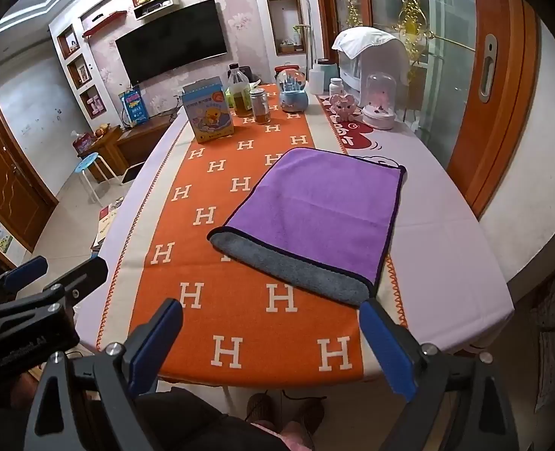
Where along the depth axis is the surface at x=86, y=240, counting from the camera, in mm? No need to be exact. 1563 millimeters
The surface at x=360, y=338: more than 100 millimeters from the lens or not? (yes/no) Yes
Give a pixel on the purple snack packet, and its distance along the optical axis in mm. No purple snack packet in view
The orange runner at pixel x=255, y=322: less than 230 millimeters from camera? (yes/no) No
